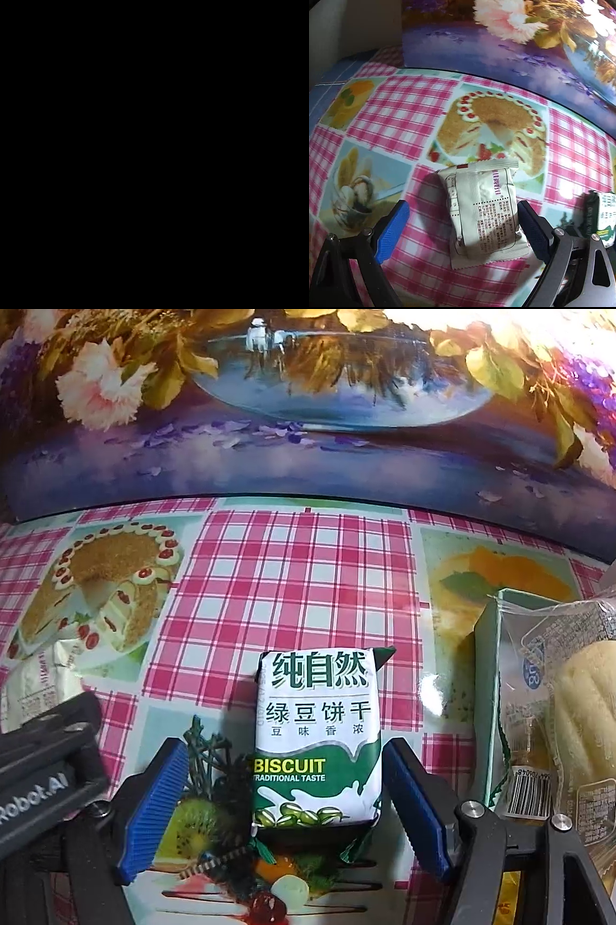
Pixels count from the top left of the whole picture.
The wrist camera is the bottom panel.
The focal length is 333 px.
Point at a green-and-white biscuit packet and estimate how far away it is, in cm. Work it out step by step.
Pixel: (320, 742)
Edges: (255, 737), (381, 738)
Size in pixels = √((381 − 255)² + (738 − 737)²) = 126 px
Real size ≈ 4.0 cm
Depth = focal length × real size / size in pixels = 333 × 4.0 / 126 = 10.6 cm
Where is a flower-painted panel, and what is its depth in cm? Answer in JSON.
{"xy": [276, 407], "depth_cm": 15.2}
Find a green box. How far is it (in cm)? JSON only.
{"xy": [490, 683], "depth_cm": 10.2}
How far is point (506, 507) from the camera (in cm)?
16.2
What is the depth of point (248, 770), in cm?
12.3
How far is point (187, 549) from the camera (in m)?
0.181
